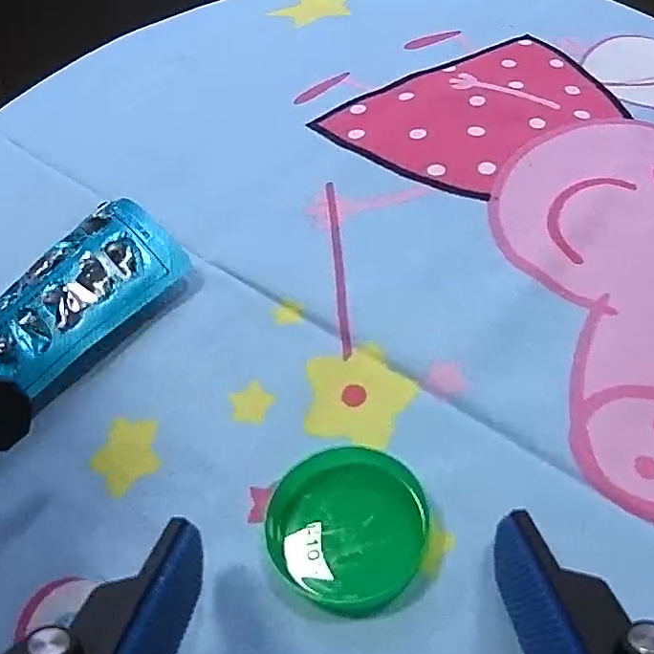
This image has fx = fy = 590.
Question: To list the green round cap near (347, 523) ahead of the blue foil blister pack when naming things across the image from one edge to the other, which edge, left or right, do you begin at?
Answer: right

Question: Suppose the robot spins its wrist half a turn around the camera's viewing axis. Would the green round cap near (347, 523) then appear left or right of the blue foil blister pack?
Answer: left

